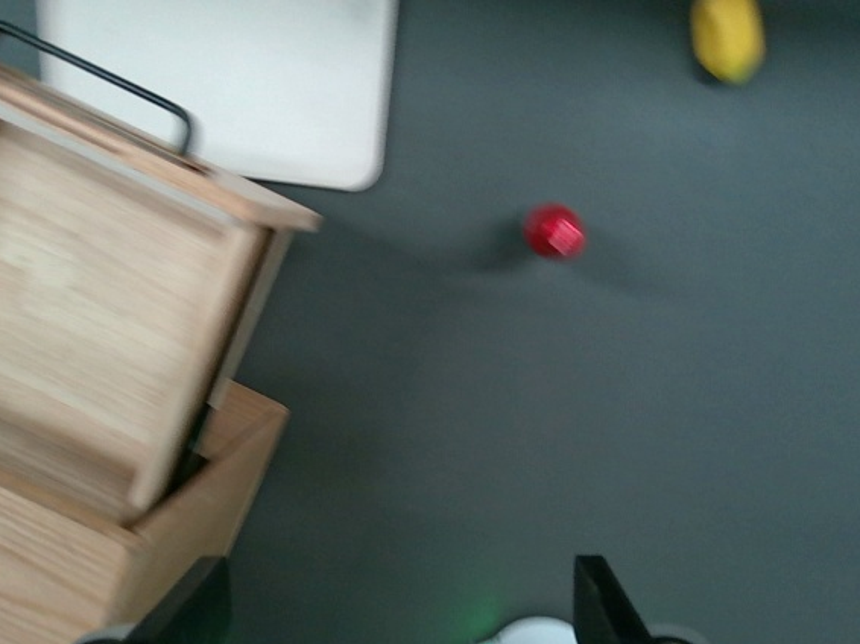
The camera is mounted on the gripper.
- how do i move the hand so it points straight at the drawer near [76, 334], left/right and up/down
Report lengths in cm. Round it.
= left: 26 / up: 4
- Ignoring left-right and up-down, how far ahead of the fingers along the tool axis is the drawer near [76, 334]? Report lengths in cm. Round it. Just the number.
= 28
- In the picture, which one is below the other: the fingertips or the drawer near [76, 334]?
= the fingertips
